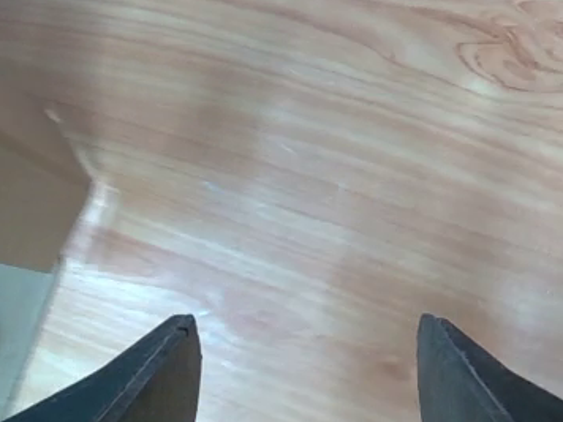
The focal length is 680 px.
Q: distance between the point at (448, 399) and the point at (214, 212)?
A: 0.06 m
B: 0.12 m
Answer:
B
Tell me the distance between the camera and the point at (328, 207).
A: 0.21 m
B: 0.10 m
C: 0.42 m
D: 0.05 m
Answer:
A
Please determine how far apart the point at (275, 372) and the point at (241, 94) are.
A: 0.04 m
B: 0.40 m
C: 0.09 m
D: 0.19 m
Answer:
C
How far does the camera sit from the point at (241, 94)?
A: 0.14 m
B: 0.22 m
Answer:
B
Nearer to camera: the point at (92, 2), or the point at (547, 188)?
A: the point at (547, 188)
B: the point at (92, 2)
Answer:
A
Which one's further back, the point at (275, 372) or the point at (448, 399)?
A: the point at (448, 399)
B: the point at (275, 372)
Answer:
B
Can you estimate how far the point at (328, 207) is from the point at (547, 188)?
A: 0.04 m
B: 0.07 m
C: 0.03 m
D: 0.02 m
Answer:
B
